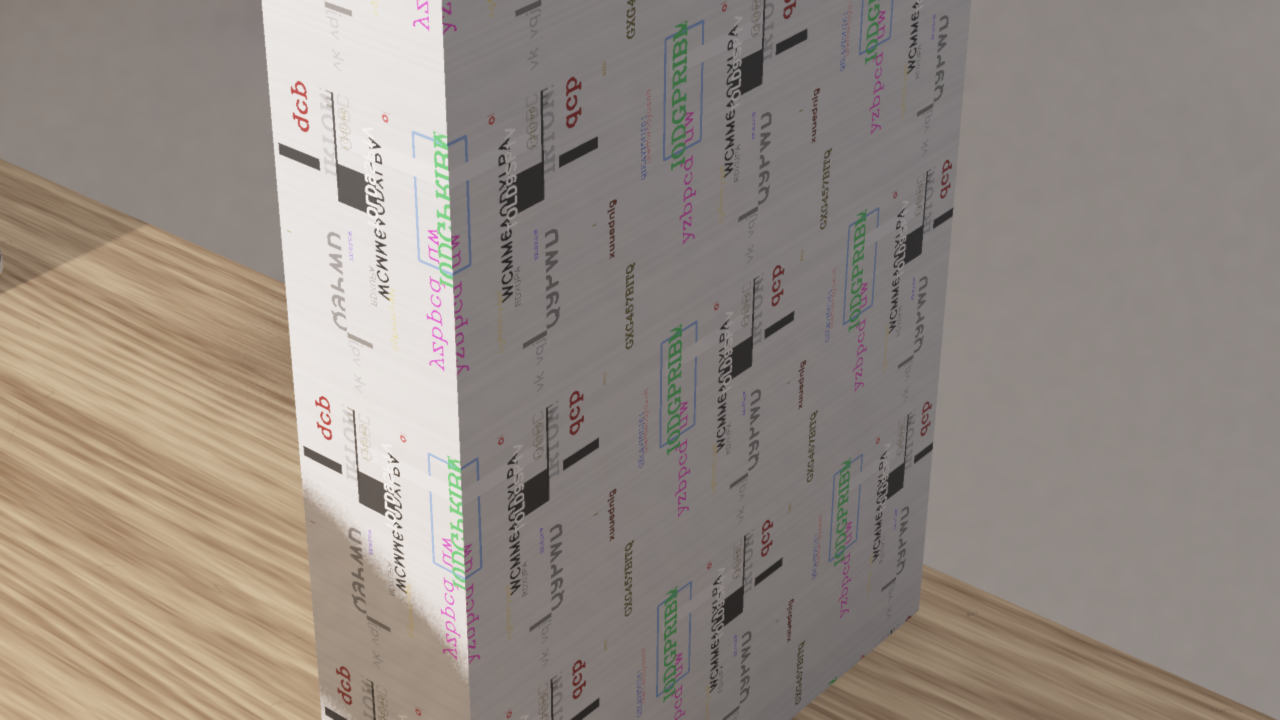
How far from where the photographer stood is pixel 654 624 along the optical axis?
609mm

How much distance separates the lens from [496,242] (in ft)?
1.64

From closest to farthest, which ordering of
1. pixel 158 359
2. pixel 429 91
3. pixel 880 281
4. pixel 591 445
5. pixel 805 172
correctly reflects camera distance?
pixel 429 91, pixel 591 445, pixel 805 172, pixel 880 281, pixel 158 359

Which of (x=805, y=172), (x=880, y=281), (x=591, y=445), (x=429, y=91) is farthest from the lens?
(x=880, y=281)

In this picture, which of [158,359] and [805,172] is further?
[158,359]

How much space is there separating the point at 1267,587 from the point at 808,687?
1248 mm

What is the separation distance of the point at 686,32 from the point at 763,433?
0.13 meters

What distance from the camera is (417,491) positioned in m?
0.53

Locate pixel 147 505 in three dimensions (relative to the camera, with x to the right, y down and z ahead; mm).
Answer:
(-168, 50, 787)

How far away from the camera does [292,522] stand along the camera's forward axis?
77.9cm

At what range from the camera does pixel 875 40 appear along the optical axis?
23.52 inches

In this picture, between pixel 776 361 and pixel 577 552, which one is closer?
pixel 577 552

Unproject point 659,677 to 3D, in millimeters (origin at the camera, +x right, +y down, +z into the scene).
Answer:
(5, 85, 621)

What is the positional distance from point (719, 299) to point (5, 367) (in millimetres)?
383

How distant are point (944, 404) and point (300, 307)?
62.82 inches

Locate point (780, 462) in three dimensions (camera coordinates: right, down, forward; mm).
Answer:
(39, 28, 633)

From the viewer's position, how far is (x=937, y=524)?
1.93m

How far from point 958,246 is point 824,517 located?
1711 millimetres

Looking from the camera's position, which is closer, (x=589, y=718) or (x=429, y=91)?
(x=429, y=91)

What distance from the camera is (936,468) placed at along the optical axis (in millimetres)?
1998

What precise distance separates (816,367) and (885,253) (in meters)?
0.04

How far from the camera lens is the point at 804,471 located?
646 millimetres

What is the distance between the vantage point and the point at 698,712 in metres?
0.65
